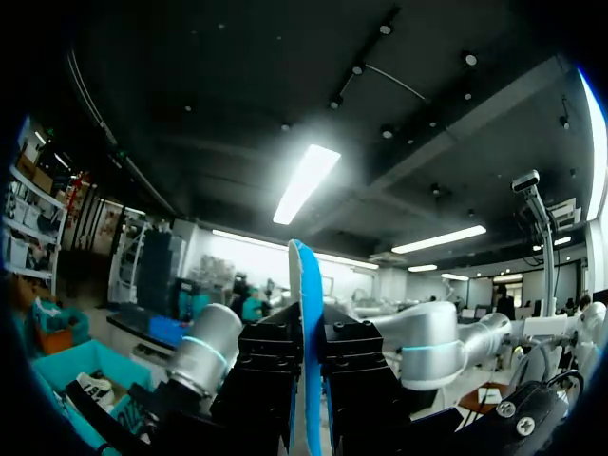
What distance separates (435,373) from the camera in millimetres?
251

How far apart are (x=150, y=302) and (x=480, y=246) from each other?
6475 millimetres

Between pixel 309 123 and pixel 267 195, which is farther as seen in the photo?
pixel 267 195

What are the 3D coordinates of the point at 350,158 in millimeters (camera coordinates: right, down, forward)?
(527, -973, 2443)

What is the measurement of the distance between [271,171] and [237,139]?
2.371ft

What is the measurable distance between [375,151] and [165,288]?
2699 millimetres

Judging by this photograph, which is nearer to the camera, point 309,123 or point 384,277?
point 309,123

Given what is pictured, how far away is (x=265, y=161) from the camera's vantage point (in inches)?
104.44

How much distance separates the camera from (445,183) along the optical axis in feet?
7.777

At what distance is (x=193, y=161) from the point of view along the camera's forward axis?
9.064 ft

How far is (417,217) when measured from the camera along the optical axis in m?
3.370

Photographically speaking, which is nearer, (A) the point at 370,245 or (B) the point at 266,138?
(B) the point at 266,138

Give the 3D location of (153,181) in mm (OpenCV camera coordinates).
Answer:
(-3530, -1164, 3428)

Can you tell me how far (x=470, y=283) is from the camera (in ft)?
15.615

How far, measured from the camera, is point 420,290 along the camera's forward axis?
17.129 feet

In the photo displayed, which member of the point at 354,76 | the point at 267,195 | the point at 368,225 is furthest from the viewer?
the point at 368,225

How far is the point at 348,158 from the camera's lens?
244.8 cm

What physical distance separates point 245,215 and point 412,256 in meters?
4.559

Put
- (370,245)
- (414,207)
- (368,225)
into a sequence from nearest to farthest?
(414,207) → (368,225) → (370,245)

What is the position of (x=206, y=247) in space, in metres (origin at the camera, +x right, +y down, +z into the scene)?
(-2.721, 0.375, 4.832)

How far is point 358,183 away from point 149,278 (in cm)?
285.1

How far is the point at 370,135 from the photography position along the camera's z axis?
200.4 cm

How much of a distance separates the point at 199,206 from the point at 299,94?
3.897 metres
